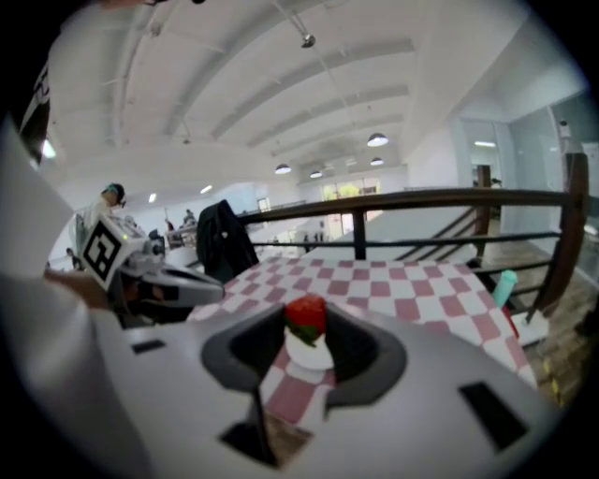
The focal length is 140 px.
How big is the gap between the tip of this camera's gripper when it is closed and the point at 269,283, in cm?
50.3

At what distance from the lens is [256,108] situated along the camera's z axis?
113.33 inches

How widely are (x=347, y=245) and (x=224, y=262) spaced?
0.77 metres

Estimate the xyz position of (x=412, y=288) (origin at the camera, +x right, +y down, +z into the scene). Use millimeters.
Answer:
(344, 168, 363)

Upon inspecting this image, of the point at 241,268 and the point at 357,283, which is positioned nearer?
the point at 357,283

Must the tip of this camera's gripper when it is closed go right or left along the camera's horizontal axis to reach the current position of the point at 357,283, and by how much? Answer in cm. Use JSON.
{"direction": "right", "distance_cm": 19.6}

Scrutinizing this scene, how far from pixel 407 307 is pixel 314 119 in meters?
5.23

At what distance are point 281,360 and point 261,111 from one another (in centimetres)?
480.4

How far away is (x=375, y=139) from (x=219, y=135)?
459.6cm

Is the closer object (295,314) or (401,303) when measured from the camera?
(295,314)

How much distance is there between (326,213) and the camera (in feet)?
2.30

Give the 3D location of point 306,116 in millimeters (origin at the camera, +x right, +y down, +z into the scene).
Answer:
(104, -3675, 3581)

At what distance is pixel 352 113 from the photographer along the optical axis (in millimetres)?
3510

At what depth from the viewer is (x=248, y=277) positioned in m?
0.64

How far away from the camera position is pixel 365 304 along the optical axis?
360 millimetres

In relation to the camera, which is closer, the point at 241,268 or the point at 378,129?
the point at 241,268

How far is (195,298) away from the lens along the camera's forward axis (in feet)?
0.45

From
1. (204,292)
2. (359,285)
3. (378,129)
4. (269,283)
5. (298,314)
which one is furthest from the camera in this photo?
(378,129)

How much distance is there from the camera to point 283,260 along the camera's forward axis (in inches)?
30.54

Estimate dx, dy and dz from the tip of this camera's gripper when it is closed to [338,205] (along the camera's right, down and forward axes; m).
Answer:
(0.173, -0.195, 0.537)

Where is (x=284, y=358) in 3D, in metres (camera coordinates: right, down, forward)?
(-0.040, 0.273, 0.251)

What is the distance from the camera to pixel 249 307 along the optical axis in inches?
16.90

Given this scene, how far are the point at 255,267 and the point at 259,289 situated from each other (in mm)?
242

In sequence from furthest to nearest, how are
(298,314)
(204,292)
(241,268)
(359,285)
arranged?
(241,268) → (359,285) → (204,292) → (298,314)

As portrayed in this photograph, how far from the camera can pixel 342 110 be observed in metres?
3.35

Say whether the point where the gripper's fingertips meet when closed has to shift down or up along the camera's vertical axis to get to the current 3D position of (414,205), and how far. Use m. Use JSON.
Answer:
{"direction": "up", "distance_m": 0.179}

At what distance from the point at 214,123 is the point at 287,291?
16.241ft
